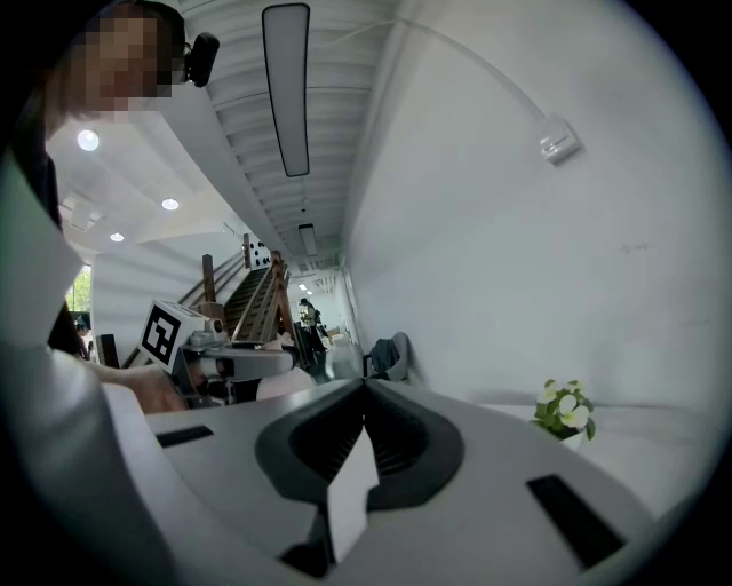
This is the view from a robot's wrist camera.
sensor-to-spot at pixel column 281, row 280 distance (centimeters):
288.4
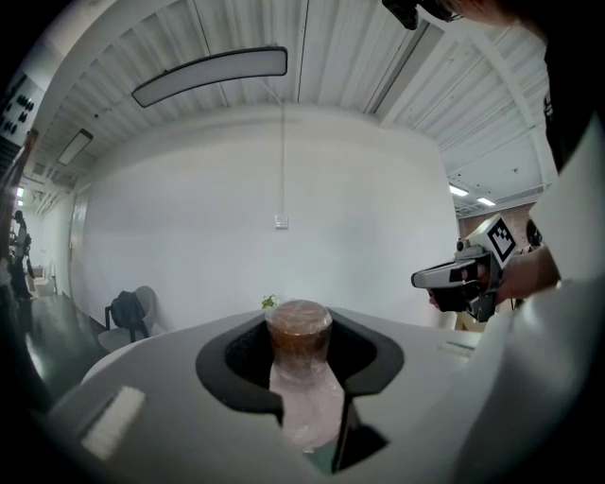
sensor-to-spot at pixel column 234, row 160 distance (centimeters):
101.5
